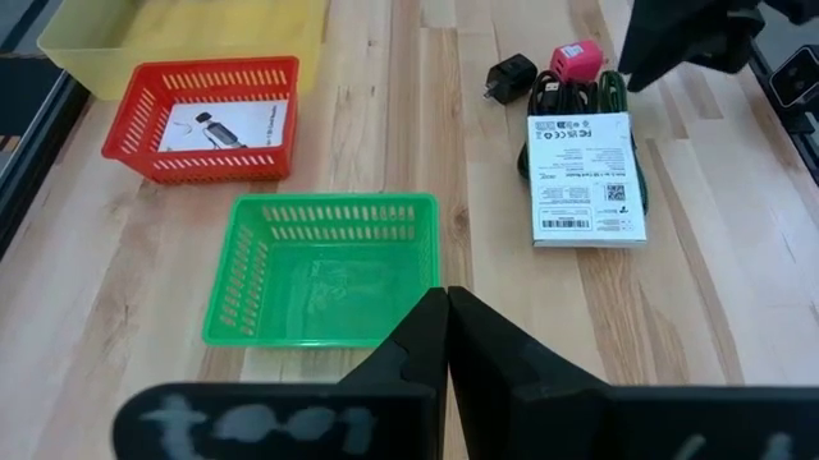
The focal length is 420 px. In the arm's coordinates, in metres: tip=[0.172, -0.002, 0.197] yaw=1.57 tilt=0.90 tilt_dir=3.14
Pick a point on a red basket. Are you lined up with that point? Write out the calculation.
Red basket: at (225, 81)
Where the gripper would land, going straight down: (428, 420)
Offset right in the image ~ -0.187 m
Offset up in the image ~ 0.289 m
Image right, in the arm's axes = (cos(yaw), sin(yaw)) = (cos(1.57), sin(1.57)) = (0.001, 1.000)
Image up, in the arm's axes = (-sin(yaw), cos(yaw)) = (-1.000, 0.001)
Move = offset right * image right + offset up * image up = -0.187 * (0.001, 1.000) + 0.289 * (-1.000, 0.001) = (-0.289, -0.187) m
Target = tip + move = (0.172, -0.002) + (-0.289, -0.187) = (-0.117, -0.189) m
Length of the move = sqrt((-0.289)**2 + (-0.187)**2) = 0.344 m
Lined up (within 0.02 m)? 0.344 >= 0.02, so no
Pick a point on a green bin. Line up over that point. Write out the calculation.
Green bin: at (328, 272)
Where the gripper would land, going straight down: (428, 420)
Offset right in the image ~ -0.080 m
Offset up in the image ~ 0.111 m
Image right, in the arm's axes = (cos(yaw), sin(yaw)) = (cos(1.57), sin(1.57)) = (0.001, 1.000)
Image up, in the arm's axes = (-sin(yaw), cos(yaw)) = (-1.000, 0.001)
Move = offset right * image right + offset up * image up = -0.080 * (0.001, 1.000) + 0.111 * (-1.000, 0.001) = (-0.111, -0.080) m
Target = tip + move = (0.172, -0.002) + (-0.111, -0.080) = (0.061, -0.082) m
Length of the move = sqrt((-0.111)**2 + (-0.080)**2) = 0.137 m
Lined up before moving (within 0.02 m)? 0.137 >= 0.02, so no
